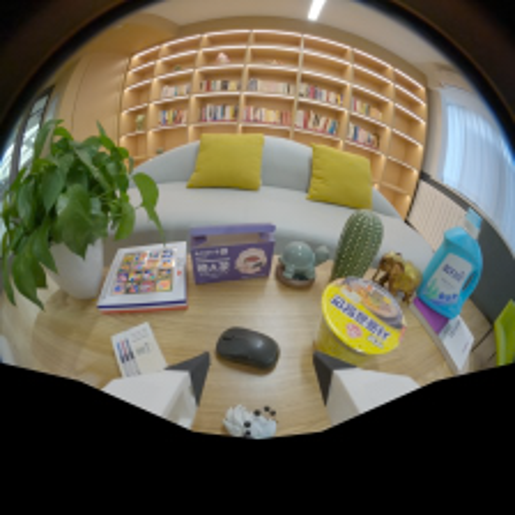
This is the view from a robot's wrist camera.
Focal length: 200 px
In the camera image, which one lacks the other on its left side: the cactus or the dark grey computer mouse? the dark grey computer mouse
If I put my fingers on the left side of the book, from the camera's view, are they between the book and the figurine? no
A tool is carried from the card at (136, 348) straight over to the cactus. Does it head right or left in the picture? right
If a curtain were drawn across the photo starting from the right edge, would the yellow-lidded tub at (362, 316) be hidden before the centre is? yes
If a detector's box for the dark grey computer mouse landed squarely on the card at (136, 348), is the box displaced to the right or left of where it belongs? left
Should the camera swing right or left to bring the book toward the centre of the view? left
